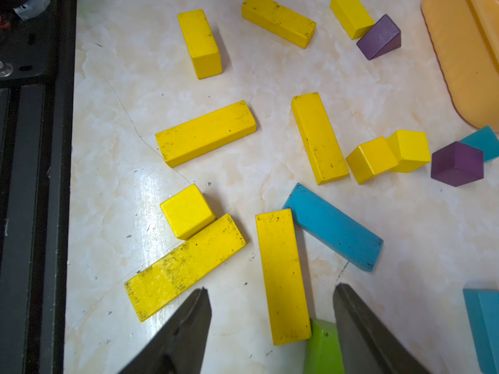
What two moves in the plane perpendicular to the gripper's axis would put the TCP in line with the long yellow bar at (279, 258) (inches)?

0.2 inches to the right, 1.5 inches down.

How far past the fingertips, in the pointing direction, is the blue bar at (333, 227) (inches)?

~3.4 inches.

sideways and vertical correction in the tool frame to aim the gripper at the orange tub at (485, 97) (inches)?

8.7 inches to the right, 2.4 inches up.

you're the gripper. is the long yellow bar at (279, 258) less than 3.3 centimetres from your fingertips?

No.

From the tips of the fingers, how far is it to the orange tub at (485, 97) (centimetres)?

~28.6 centimetres.

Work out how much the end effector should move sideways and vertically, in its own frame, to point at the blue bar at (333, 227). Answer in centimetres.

5.3 centimetres to the right, 2.9 centimetres down.

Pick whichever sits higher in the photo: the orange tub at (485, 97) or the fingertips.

The orange tub at (485, 97).

